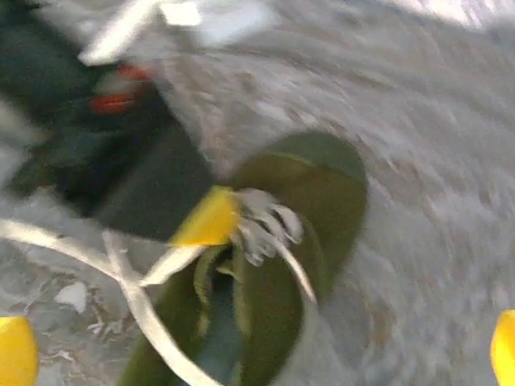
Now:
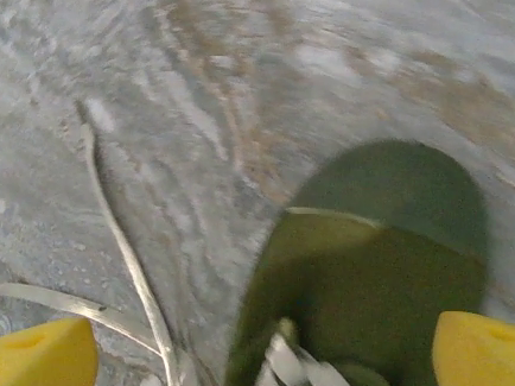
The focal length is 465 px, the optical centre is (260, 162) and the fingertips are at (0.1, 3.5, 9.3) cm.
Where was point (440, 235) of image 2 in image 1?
[343, 167]
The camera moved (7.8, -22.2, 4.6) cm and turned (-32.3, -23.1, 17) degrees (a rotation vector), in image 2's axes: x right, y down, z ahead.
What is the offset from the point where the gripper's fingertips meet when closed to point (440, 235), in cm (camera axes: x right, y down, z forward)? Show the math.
Match in image 1: (343, 167)
Lens distortion: small
Corrected for the turn = (343, 167) rotated by (32.3, 23.1, -17) degrees = (559, -231)
Parallax in y = -231 - 235 = -466 px
Pixels from centre = -231 - 162 = -393 px
Depth = (focal length * move down - pixels from centre * move ahead) / parallax = (465 * (-22.2) - (-393) * 4.6) / (-466) = (-10323 - (-1807.8)) / (-466) = -8515.2 / (-466) = 18.3 cm
Right of the camera = (x - centre x) * depth / focal length = (440 - 260) * 18.3 / 465 = 7.1 cm
Down from the camera = (y - centre y) * depth / focal length = (235 - 162) * 18.3 / 465 = 2.9 cm
Offset = (right, down, depth) - fingertips = (7.1, 2.9, 18.3) - (0.1, 3.5, 9.3) = (7.0, -0.6, 9.0) cm
Between the fingers? no
